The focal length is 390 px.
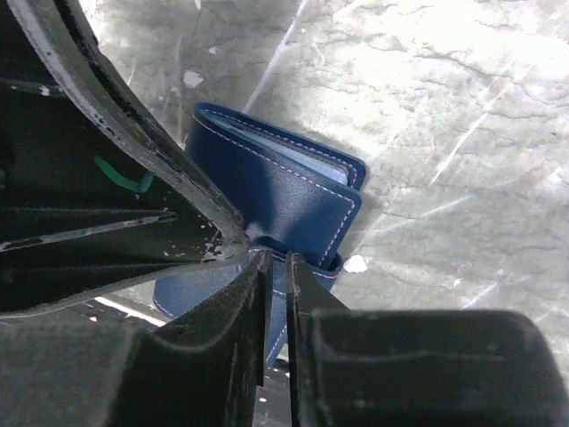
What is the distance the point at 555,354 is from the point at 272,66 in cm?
17.0

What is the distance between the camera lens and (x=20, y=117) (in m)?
0.09

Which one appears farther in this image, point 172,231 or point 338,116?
point 338,116

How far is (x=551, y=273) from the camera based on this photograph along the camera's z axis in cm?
14.9

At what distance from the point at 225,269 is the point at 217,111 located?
0.224 ft

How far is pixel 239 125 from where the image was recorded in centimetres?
15.8

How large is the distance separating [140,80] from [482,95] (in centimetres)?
13.9

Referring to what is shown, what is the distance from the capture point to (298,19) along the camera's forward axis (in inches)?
5.53

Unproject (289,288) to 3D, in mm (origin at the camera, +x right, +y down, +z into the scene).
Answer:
(1, 20, 103)

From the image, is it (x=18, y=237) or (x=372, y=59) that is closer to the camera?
(x=18, y=237)

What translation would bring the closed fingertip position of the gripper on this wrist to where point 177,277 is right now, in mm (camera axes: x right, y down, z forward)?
(-48, 12, 34)

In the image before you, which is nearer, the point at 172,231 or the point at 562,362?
the point at 172,231

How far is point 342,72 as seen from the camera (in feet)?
0.47

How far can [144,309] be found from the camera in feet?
0.76

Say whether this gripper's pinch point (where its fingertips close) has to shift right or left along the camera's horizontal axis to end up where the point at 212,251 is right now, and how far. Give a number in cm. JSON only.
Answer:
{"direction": "left", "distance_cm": 2.3}

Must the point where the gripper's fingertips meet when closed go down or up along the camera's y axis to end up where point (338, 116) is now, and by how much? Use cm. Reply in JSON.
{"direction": "up", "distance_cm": 5.6}

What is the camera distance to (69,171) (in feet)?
0.34

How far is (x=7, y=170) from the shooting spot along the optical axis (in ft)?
0.32

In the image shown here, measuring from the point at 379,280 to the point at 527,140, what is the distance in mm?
82

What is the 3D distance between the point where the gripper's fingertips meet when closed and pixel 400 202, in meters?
0.06

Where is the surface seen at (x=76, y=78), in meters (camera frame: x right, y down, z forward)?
(-0.044, -0.029, 0.083)

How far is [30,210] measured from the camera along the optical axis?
0.338 ft

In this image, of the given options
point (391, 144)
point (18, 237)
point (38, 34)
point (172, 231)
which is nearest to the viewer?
point (38, 34)

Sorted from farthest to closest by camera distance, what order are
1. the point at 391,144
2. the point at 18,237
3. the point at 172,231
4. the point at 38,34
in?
the point at 391,144 > the point at 172,231 > the point at 18,237 > the point at 38,34

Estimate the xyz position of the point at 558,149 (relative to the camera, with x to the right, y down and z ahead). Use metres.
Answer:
(0.096, -0.023, 0.131)

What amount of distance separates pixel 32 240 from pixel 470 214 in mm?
146

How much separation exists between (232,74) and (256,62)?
0.038 feet
